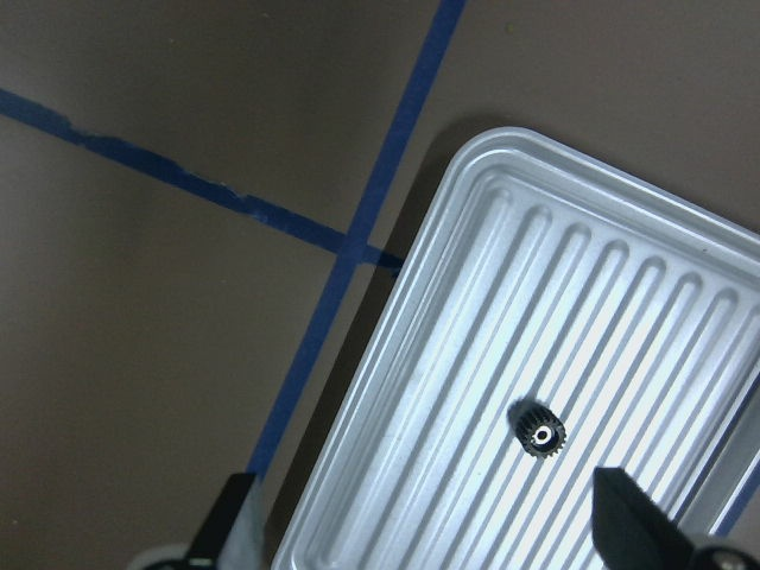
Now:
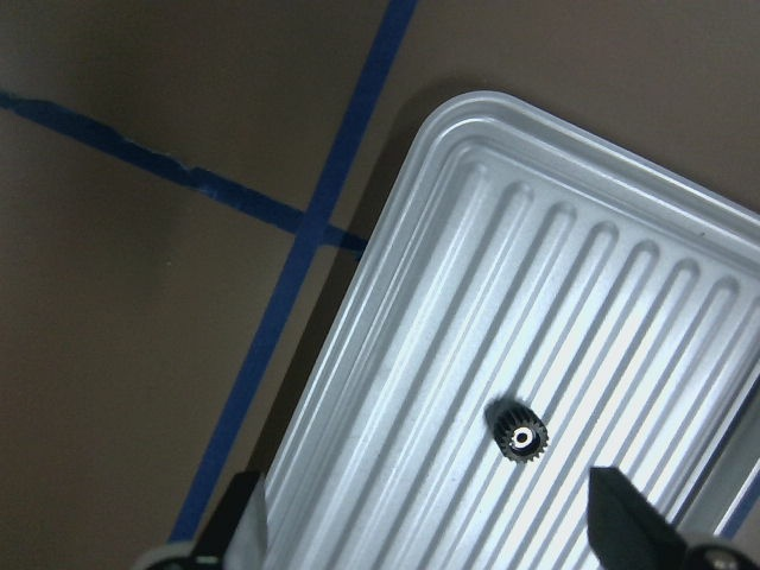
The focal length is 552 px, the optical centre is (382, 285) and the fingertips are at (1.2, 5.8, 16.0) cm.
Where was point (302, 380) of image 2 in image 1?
[343, 384]
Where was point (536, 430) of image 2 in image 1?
[555, 428]
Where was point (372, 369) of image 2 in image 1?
[406, 374]
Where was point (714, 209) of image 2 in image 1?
[714, 228]
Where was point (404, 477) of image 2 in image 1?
[434, 472]
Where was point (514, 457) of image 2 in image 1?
[535, 453]
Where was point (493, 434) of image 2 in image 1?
[515, 432]
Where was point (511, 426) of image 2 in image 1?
[532, 425]
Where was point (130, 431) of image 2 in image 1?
[183, 432]
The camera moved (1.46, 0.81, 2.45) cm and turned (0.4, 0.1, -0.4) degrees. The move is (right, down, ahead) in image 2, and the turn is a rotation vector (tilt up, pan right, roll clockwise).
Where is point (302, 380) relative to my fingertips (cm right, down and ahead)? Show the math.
Same point in image 1: (343, 384)
Lens distortion: small
With the camera's turn undone = (343, 384) rotated by (-0.4, -0.1, 0.4) degrees = (341, 388)
Disparity in x = 341 - 302 = 39 px
Pixels from centre = 341 - 382 = -41 px
Depth = (focal length * move right - pixels from centre * move ahead) / disparity = (552 * 1.46 - (-41) * 2.45) / 39 = (805.92 - (-100.45)) / 39 = 906.37 / 39 = 23.2 cm
Right of the camera = (x - centre x) * depth / focal length = (302 - 382) * 23.2 / 552 = -3.4 cm
Down from the camera = (y - centre y) * depth / focal length = (380 - 285) * 23.2 / 552 = 4.0 cm
Offset = (right, down, depth) - fingertips = (-3.4, 4.0, 23.2) - (1.2, 5.8, 16.0) = (-4.6, -1.8, 7.2) cm
Between the fingers? no
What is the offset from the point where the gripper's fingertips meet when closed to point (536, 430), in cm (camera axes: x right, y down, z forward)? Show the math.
Same point in image 1: (555, 428)
Lens distortion: small
With the camera's turn undone = (555, 428) rotated by (-0.4, -0.1, 0.4) degrees = (553, 433)
Disparity in x = 553 - 536 = 17 px
Pixels from centre = 553 - 382 = 171 px
Depth = (focal length * move right - pixels from centre * move ahead) / disparity = (552 * 1.46 - 171 * 2.45) / 17 = (805.92 - 418.95) / 17 = 386.97 / 17 = 22.8 cm
Right of the camera = (x - centre x) * depth / focal length = (536 - 382) * 22.8 / 552 = 6.4 cm
Down from the camera = (y - centre y) * depth / focal length = (430 - 285) * 22.8 / 552 = 6.0 cm
Offset = (right, down, depth) - fingertips = (6.4, 6.0, 22.8) - (1.2, 5.8, 16.0) = (5.2, 0.2, 6.8) cm
Between the fingers? no
